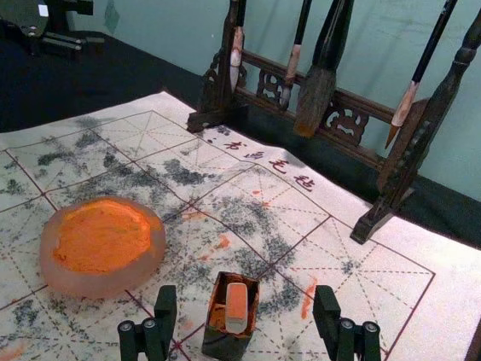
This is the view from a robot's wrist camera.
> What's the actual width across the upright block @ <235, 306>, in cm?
1.1 centimeters
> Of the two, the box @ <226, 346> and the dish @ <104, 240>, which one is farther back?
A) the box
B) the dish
B) the dish
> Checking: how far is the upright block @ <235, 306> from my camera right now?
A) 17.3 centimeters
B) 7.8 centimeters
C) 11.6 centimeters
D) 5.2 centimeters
A) 17.3 centimeters
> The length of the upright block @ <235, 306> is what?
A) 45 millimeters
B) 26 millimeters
B) 26 millimeters
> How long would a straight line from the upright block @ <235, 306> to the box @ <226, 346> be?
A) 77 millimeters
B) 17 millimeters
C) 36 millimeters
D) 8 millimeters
C) 36 millimeters
